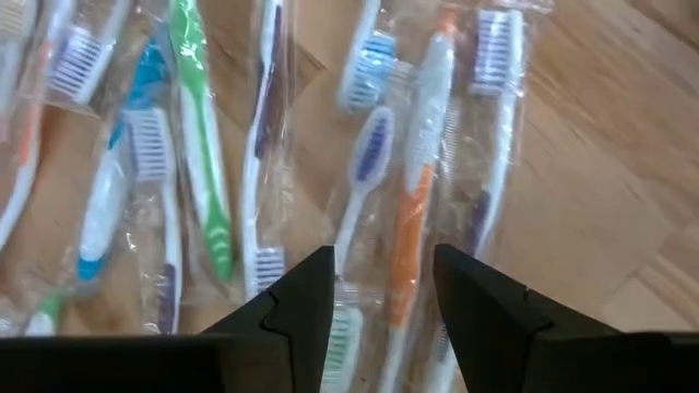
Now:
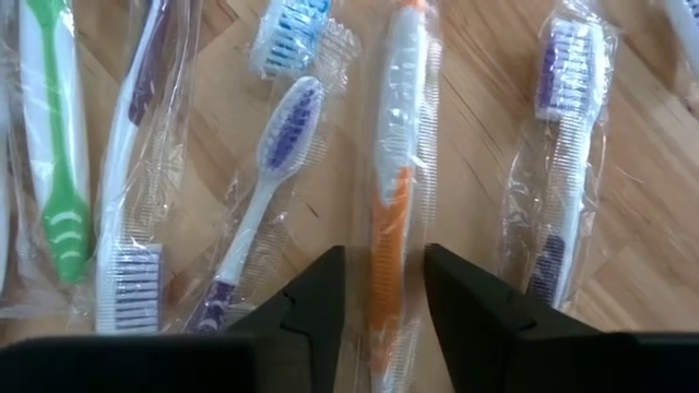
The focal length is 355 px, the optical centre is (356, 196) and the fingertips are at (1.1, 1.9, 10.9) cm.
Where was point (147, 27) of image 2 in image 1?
[262, 87]
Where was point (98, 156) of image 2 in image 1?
[235, 185]
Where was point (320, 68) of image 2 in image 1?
[389, 99]
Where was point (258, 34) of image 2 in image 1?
[342, 79]
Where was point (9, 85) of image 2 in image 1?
[177, 142]
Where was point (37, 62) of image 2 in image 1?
[193, 124]
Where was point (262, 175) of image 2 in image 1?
[353, 188]
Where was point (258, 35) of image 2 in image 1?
[342, 80]
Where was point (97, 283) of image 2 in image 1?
[245, 278]
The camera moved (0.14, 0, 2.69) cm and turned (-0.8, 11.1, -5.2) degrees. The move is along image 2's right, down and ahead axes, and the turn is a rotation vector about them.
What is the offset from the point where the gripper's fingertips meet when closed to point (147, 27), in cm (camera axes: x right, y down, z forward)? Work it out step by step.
Same point in image 1: (262, 87)
Lens distortion: small
With the camera's turn undone = (262, 87) rotated by (0.8, -11.1, 5.2) degrees = (195, 61)
Parallax in x = 195 − 147 = 48 px
Pixels from centre = 195 − 356 = -161 px
Depth = (focal length × move right − pixels from centre × move ahead) ÷ parallax = (355 × 0.14 − (-161) × 2.69) ÷ 48 = (49.7 − (-433.09)) ÷ 48 = 482.79 ÷ 48 = 10.1 cm
Right of the camera = (x − centre x) × depth ÷ focal length = (147 − 356) × 10.1 ÷ 355 = -5.9 cm
Down from the camera = (y − centre y) × depth ÷ focal length = (27 − 196) × 10.1 ÷ 355 = -4.8 cm
From the fingertips = (right, down, depth) − fingertips = (-5.9, -4.8, 10.1) − (1.1, 1.9, 10.9) = (-7.0, -6.7, -0.8) cm
Between the fingers? no
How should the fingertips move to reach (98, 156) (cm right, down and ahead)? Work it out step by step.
Same point in image 1: (235, 185)
Lens distortion: small
With the camera's turn undone = (235, 185) rotated by (0.8, -11.1, 5.2) degrees = (154, 164)
Parallax in x = 154 − 98 = 56 px
Pixels from centre = 154 − 356 = -202 px
Depth = (focal length × move right − pixels from centre × move ahead) ÷ parallax = (355 × 0.14 − (-202) × 2.69) ÷ 56 = (49.7 − (-543.38)) ÷ 56 = 593.08 ÷ 56 = 10.6 cm
Right of the camera = (x − centre x) × depth ÷ focal length = (98 − 356) × 10.6 ÷ 355 = -7.7 cm
Down from the camera = (y − centre y) × depth ÷ focal length = (156 − 196) × 10.6 ÷ 355 = -1.2 cm
From the fingertips = (right, down, depth) − fingertips = (-7.7, -1.2, 10.6) − (1.1, 1.9, 10.9) = (-8.8, -3.1, -0.3) cm
Between the fingers? no
